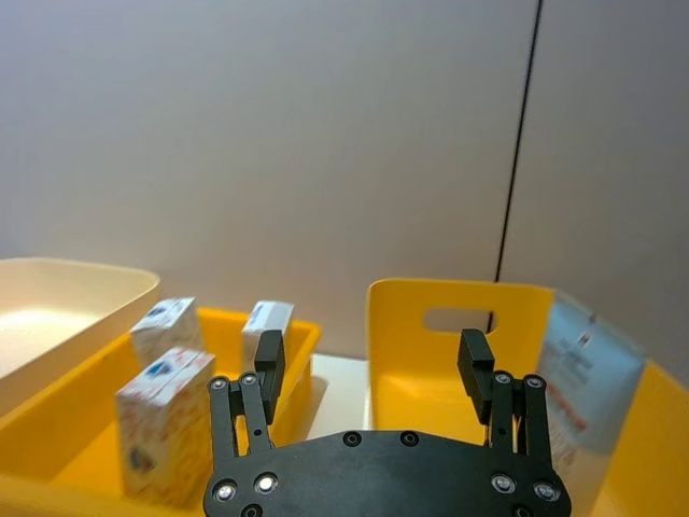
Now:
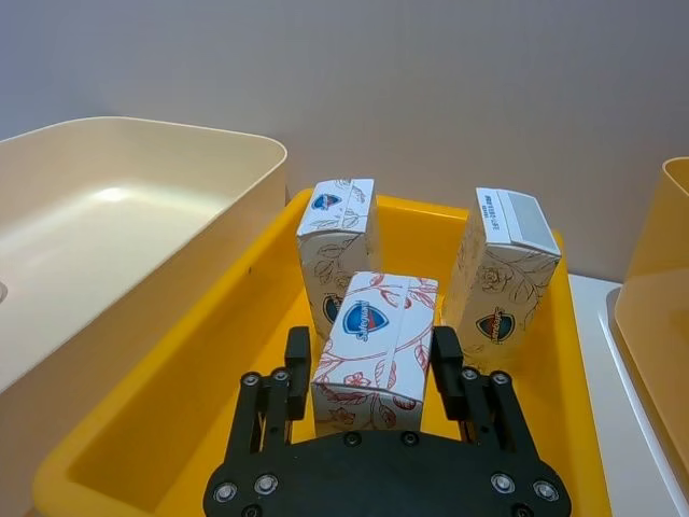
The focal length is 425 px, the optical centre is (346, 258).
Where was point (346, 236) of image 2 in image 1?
[159, 330]
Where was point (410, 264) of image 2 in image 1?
[236, 356]
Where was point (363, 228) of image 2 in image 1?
[171, 325]
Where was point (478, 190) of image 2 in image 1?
[259, 302]
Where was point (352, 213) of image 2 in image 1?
[169, 318]
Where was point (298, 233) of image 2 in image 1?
[132, 330]
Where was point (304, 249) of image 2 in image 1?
[136, 340]
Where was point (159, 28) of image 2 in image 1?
[71, 199]
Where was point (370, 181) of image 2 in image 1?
[191, 299]
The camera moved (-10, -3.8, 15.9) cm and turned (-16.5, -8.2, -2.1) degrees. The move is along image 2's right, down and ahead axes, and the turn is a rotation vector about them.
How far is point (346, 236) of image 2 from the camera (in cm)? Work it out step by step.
Match in image 1: (159, 330)
Lens distortion: small
Corrected for the turn = (159, 330) rotated by (16.5, 8.2, 2.1) degrees = (229, 201)
Parallax in x = 229 - 346 = -117 px
Pixels from centre = 229 - 346 = -117 px
Depth = (focal length * move right - pixels from centre * move ahead) / parallax = (425 * (-10) - (-117) * 15.9) / (-117) = (-4250 - (-1860.3)) / (-117) = -2389.7 / (-117) = 20.4 cm
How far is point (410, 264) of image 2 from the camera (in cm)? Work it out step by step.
Match in image 1: (236, 356)
Lens distortion: small
Corrected for the turn = (236, 356) rotated by (16.5, 8.2, 2.1) degrees = (300, 228)
Parallax in x = 300 - 410 = -110 px
Pixels from centre = 300 - 346 = -46 px
Depth = (focal length * move right - pixels from centre * move ahead) / parallax = (425 * (-10) - (-46) * 15.9) / (-110) = (-4250 - (-731.4)) / (-110) = -3518.6 / (-110) = 32.0 cm
